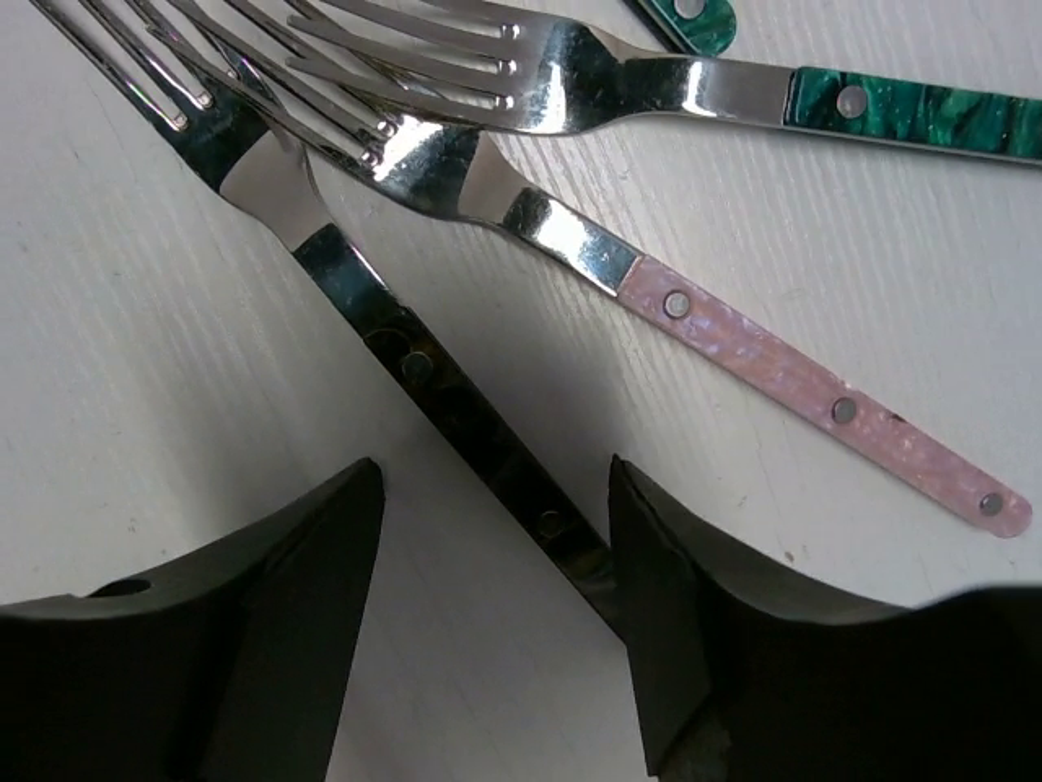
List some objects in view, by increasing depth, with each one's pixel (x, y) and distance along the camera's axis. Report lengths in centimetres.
- fork with black handle: [549, 74]; 13.2 cm
- fork with black handle: [262, 170]; 13.5 cm
- fork with black handle: [450, 171]; 13.5 cm

